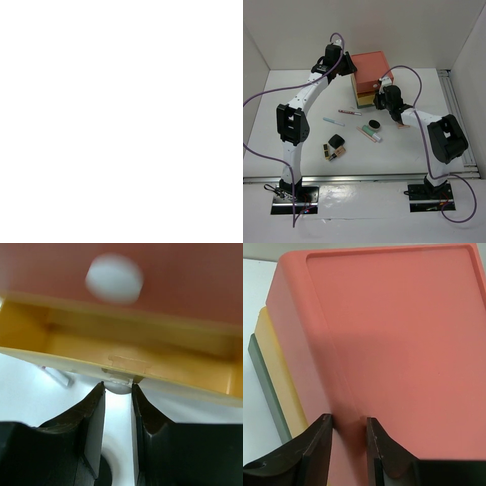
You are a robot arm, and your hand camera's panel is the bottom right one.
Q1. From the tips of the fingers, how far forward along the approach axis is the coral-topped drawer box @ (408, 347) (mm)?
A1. 51 mm.

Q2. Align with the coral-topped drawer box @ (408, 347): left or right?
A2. Right.

